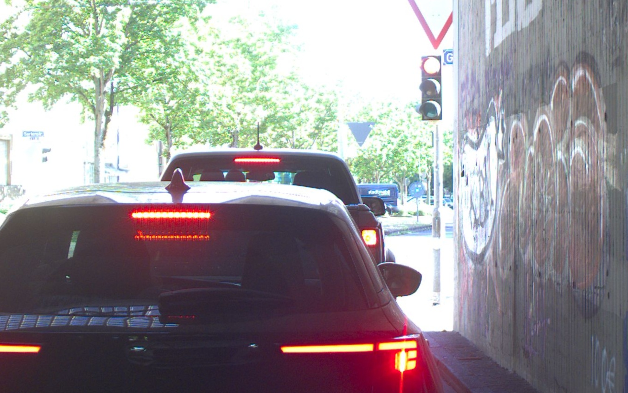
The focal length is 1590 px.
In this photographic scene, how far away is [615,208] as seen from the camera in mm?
9018

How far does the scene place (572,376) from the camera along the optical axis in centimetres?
1036

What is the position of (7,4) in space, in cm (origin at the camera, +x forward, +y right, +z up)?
(6592, -1271, 790)

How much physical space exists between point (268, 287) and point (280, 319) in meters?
0.23

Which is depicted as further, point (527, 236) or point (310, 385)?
point (527, 236)

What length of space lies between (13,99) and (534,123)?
4844 centimetres

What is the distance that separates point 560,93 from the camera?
35.7 feet

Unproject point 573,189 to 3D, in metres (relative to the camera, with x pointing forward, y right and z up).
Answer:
(10.32, 1.68, 0.04)

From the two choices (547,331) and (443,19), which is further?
(443,19)

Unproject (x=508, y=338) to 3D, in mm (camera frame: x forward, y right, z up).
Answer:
(13191, 1612, -1170)

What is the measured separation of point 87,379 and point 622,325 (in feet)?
15.4

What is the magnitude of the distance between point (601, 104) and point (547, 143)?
1.88 meters

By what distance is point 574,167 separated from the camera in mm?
10318

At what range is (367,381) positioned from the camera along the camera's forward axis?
4665 mm

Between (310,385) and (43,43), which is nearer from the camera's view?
(310,385)

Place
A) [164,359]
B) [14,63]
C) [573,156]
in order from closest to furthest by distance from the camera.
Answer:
1. [164,359]
2. [573,156]
3. [14,63]

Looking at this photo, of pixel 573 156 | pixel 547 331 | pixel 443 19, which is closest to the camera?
pixel 573 156

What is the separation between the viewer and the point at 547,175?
11.4 meters

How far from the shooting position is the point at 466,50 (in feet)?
53.3

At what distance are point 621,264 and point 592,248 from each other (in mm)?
804

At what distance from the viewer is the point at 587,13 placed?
988cm

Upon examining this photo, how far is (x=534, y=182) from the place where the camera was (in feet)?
39.2

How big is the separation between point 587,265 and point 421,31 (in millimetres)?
10353
